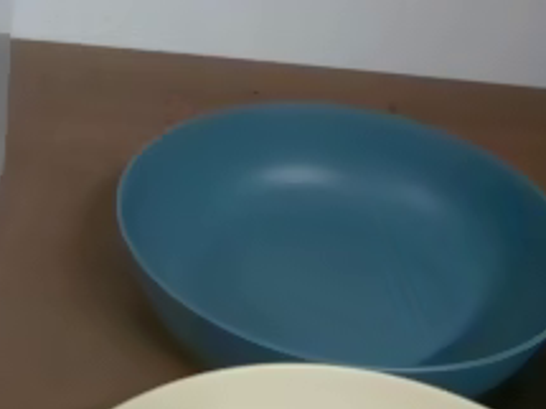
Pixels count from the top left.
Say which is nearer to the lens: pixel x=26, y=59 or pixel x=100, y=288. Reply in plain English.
Pixel x=100, y=288 is in front.

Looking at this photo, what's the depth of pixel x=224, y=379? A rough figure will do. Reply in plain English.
Around 0.28 metres.

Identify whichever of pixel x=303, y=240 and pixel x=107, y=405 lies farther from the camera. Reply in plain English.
pixel x=303, y=240

